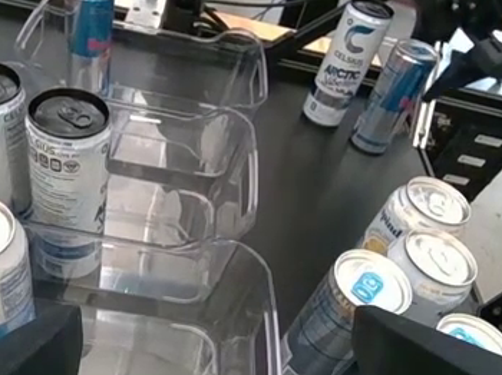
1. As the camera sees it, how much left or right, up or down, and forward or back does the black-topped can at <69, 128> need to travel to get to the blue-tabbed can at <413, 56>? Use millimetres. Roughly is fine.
right: 336 millimeters; up: 141 millimeters; forward: 228 millimeters
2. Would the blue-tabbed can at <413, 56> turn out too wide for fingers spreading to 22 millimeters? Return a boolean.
true
